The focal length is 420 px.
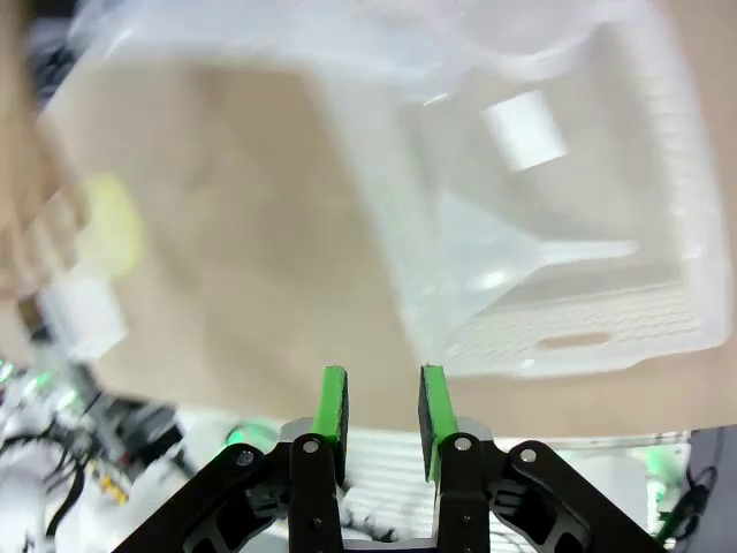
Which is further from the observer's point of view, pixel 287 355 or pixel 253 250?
pixel 287 355

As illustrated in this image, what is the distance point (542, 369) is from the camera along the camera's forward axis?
0.827 feet

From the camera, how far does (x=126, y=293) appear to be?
0.594 meters

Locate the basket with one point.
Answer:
(576,312)

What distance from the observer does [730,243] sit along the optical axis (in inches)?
8.84

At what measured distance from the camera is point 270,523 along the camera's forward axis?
3.97 inches

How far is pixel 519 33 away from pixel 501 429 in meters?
0.342

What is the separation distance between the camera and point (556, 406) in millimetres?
336

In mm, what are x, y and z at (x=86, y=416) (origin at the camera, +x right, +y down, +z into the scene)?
(-1224, 577, 1433)

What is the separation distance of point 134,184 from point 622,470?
0.745 m

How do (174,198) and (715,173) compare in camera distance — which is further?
(174,198)

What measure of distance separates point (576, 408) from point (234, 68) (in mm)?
452

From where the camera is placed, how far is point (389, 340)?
0.392 meters

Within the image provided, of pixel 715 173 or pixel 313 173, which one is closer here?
pixel 715 173

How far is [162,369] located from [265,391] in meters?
0.241

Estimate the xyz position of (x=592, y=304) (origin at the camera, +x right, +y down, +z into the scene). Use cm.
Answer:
(17.3, 1.7, 29.3)

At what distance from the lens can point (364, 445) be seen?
0.669 metres

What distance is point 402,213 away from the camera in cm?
33.8
